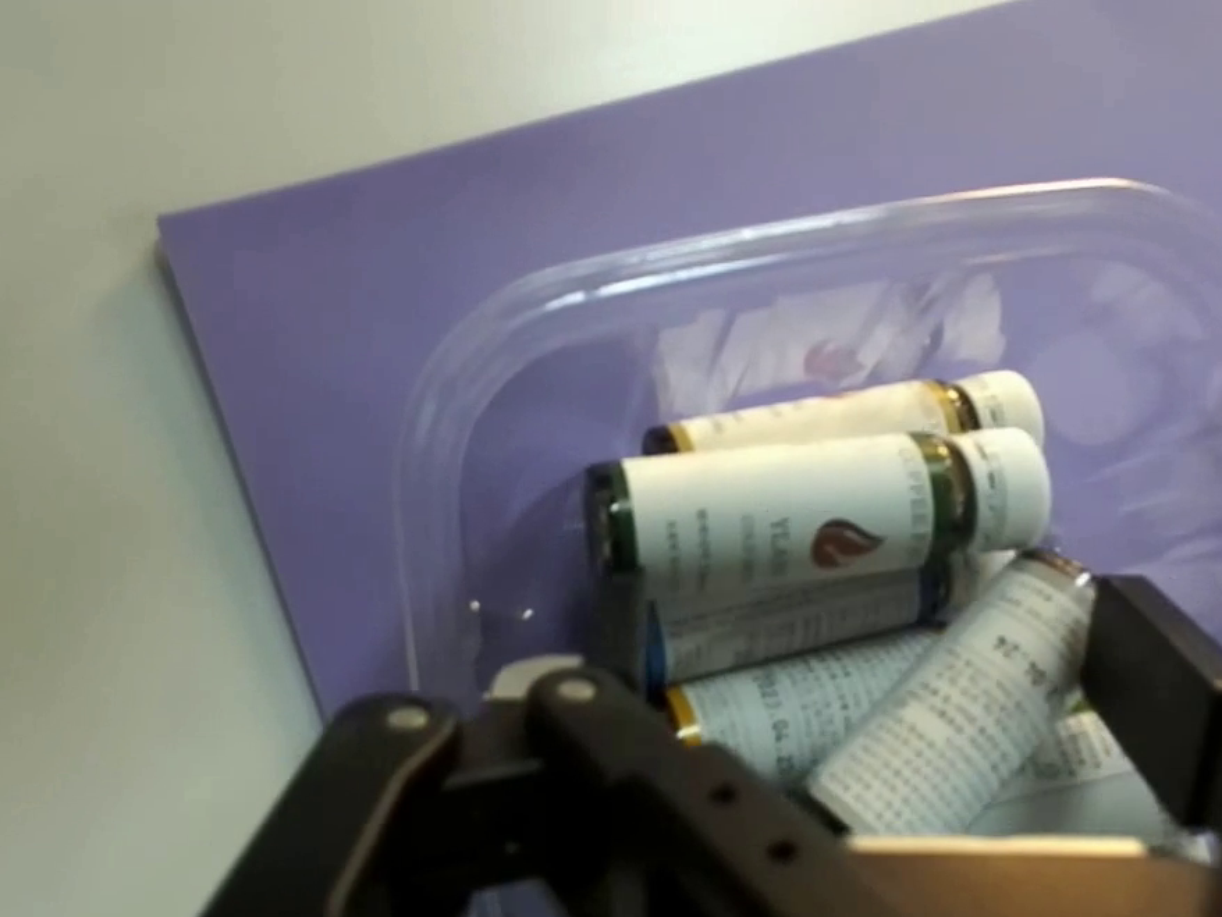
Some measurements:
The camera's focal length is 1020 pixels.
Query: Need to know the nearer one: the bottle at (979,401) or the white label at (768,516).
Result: The white label.
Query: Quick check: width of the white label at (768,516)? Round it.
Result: Roughly 2 cm.
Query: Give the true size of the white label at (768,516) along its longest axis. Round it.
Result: Roughly 5 cm.
